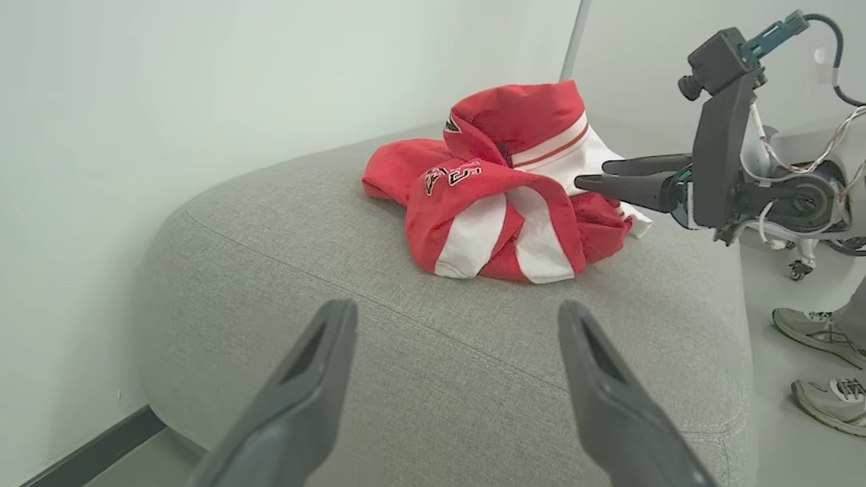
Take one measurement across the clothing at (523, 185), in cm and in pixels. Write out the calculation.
Physical size ≈ 18.5 cm
Edge pixels: (410, 251), (601, 141)
Size in pixels = sqrt((601 - 410)^2 + (251 - 141)^2) = 220 px
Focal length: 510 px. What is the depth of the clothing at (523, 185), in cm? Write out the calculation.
Distance from the camera = focal length * physical size / size in pixels = 510 * 18.5 / 220 = 42.9 cm
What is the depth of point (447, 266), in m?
0.40
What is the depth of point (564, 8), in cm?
121.5
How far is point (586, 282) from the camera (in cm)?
43.0
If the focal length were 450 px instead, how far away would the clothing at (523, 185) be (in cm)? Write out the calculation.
Distance from the camera = focal length * physical size / size in pixels = 450 * 18.5 / 220 = 37.8 cm
